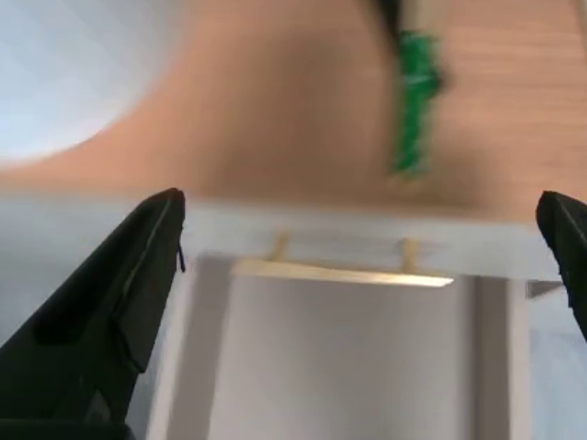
Guess how far the point at (325,168) is from the lens. Tell me briefly. Looks like 221 mm.
Estimate how far the green-tipped chopsticks at (414,105) lies from the point at (325,168) in the physical scene. Tell me briefly. 50 mm
Tell me: the point at (530,132) or the point at (434,327), which is nearer the camera? Tell me briefly. The point at (530,132), I think.
depth from camera for the point at (204,331)
Tell me briefly. 527 mm from the camera.
what is distance of the point at (438,215) to the camera
Tell me briefly. The depth is 206 mm.
I'm wondering how far the point at (530,132) is from the point at (434,327). Tell me briefly. approx 389 mm
camera to the green-tipped chopsticks at (414,105) distance pls
Tell me briefly. It's about 212 mm away.
How far does the point at (396,207) lie from the point of view of this shot? Tell me briefly. Looks like 210 mm.
